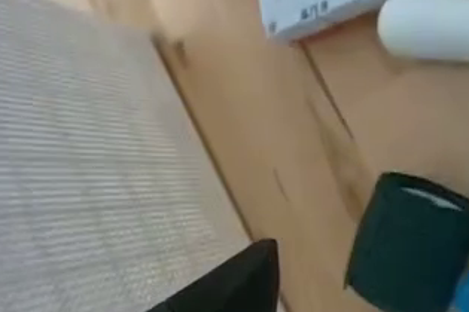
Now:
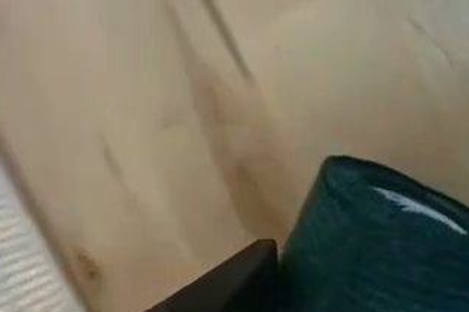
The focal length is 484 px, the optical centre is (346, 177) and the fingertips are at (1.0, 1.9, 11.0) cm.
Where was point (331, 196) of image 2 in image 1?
[381, 195]
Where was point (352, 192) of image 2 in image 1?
[394, 188]
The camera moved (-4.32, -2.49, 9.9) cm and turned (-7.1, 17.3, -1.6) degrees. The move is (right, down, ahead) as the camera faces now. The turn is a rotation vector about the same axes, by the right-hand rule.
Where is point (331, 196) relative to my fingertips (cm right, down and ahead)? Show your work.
In image 1: (381, 195)
Lens distortion: small
With the camera's turn undone = (381, 195) rotated by (7.1, -17.3, 1.6) degrees = (233, 133)
Disparity in x = 233 - 331 = -98 px
Pixels from centre = 233 - 346 = -113 px
Depth = (focal length × move right - pixels from centre × move ahead) / disparity = (484 × (-4.32) - (-113) × 9.9) / (-98) = (-2090.88 - (-1118.7)) / (-98) = -972.18 / (-98) = 9.9 cm
Right of the camera = (x - centre x) × depth / focal length = (331 - 346) × 9.9 / 484 = -0.3 cm
Down from the camera = (y - centre y) × depth / focal length = (196 - 177) × 9.9 / 484 = 0.4 cm
Offset = (right, down, depth) - fingertips = (-0.3, 0.4, 9.9) - (1.0, 1.9, 11.0) = (-1.3, -1.5, -1.1) cm
Would the fingertips close on that exact spot? maybe
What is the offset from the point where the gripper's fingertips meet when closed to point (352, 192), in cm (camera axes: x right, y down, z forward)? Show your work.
In image 1: (394, 188)
Lens distortion: small
With the camera's turn undone = (394, 188) rotated by (7.1, -17.3, 1.6) degrees = (247, 126)
Disparity in x = 247 - 352 = -105 px
Pixels from centre = 247 - 346 = -99 px
Depth = (focal length × move right - pixels from centre × move ahead) / disparity = (484 × (-4.32) - (-99) × 9.9) / (-105) = (-2090.88 - (-980.1)) / (-105) = -1110.78 / (-105) = 10.6 cm
Right of the camera = (x - centre x) × depth / focal length = (352 - 346) × 10.6 / 484 = 0.1 cm
Down from the camera = (y - centre y) × depth / focal length = (192 - 177) × 10.6 / 484 = 0.3 cm
Offset = (right, down, depth) - fingertips = (0.1, 0.3, 10.6) - (1.0, 1.9, 11.0) = (-0.9, -1.6, -0.4) cm
Would the fingertips close on that exact spot? maybe
